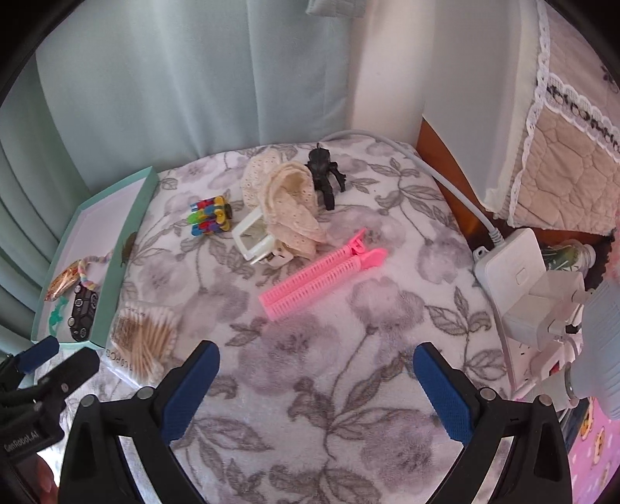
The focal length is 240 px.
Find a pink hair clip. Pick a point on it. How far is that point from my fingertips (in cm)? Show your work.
Where the fingertips would meet: pixel (316, 338), depth ≈ 12.9 cm
Pink hair clip: pixel (309, 284), depth ≈ 17.9 cm
Forward = object depth − fingertip depth = 17.9 − 12.9 = 5.0 cm
Right of the fingertips ≈ -0.5 cm
Down from the fingertips ≈ -2.8 cm
Total distance = √(forward² + right² + down²) = √(5.0² + (-0.5)² + (-2.8)²) = 5.8 cm
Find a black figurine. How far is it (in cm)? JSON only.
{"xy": [319, 165], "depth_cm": 26.0}
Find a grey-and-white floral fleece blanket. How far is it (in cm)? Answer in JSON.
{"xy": [317, 410], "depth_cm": 15.1}
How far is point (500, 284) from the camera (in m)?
0.175
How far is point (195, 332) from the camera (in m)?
0.188
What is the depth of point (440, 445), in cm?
12.4
